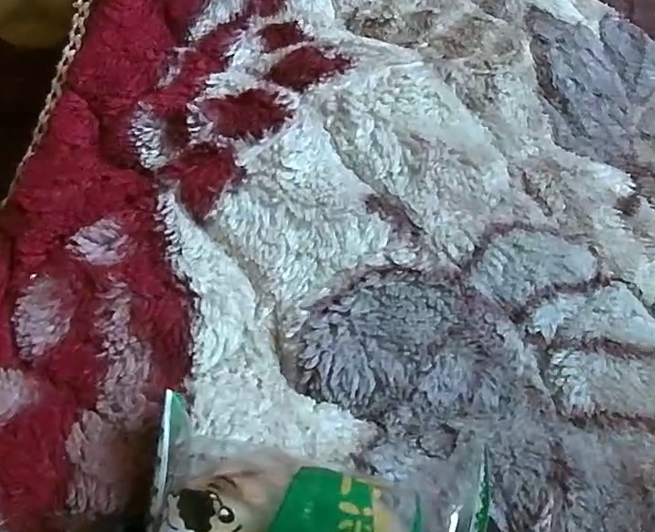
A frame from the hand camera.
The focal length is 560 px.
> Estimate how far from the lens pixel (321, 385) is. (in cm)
about 13.2 cm
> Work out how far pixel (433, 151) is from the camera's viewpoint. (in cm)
about 17.7 cm
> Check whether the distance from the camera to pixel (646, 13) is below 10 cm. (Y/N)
N
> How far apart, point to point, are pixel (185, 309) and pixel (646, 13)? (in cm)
about 30.7 cm
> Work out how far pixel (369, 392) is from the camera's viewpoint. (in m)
about 0.131 m
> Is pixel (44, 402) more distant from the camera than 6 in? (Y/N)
N
